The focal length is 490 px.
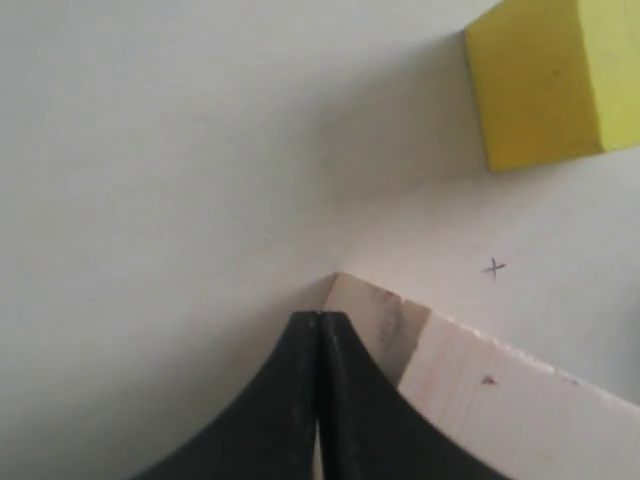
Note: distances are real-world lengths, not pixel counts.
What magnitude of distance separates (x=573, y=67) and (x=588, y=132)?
19 mm

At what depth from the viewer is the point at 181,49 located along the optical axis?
7.09 inches

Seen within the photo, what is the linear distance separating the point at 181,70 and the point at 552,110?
0.416ft

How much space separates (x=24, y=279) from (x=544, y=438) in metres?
0.163

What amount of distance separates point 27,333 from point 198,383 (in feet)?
0.196

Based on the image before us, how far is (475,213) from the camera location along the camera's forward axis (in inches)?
8.01

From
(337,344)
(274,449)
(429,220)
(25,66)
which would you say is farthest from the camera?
(429,220)

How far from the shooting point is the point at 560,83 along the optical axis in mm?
149

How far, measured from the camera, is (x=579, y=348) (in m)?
0.213

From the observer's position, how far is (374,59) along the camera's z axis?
0.195 m

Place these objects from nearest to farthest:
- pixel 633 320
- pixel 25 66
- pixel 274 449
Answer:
1. pixel 274 449
2. pixel 25 66
3. pixel 633 320

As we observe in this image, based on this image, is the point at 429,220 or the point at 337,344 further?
the point at 429,220

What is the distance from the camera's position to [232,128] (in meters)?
0.183

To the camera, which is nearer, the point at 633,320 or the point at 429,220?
the point at 429,220

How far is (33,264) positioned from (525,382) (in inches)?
6.13

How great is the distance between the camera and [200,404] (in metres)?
0.179

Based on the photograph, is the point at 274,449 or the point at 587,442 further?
the point at 587,442

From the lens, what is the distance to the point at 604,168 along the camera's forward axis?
0.216m

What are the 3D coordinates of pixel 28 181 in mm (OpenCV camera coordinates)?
(-98, -12, 169)

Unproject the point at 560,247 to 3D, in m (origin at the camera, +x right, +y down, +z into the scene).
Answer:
(0.103, 0.013, 0.212)

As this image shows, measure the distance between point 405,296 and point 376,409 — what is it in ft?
0.404

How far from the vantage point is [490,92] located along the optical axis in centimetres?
18.6

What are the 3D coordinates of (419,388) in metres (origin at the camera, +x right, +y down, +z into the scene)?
(0.022, 0.038, 0.109)
